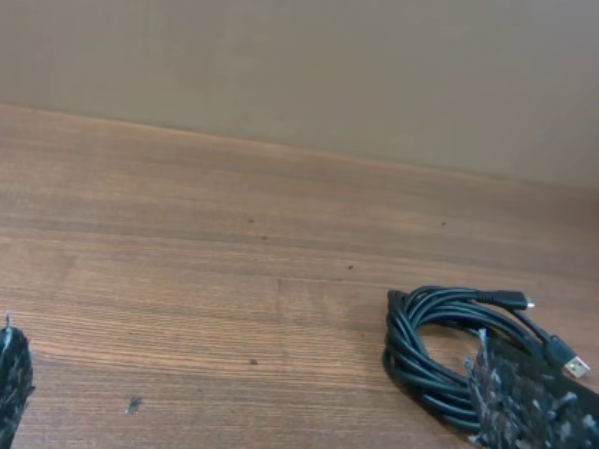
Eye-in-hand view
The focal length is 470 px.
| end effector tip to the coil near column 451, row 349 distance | 0.31 meters |
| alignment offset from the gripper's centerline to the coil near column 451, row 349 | 0.15 meters to the right, 0.19 meters down |
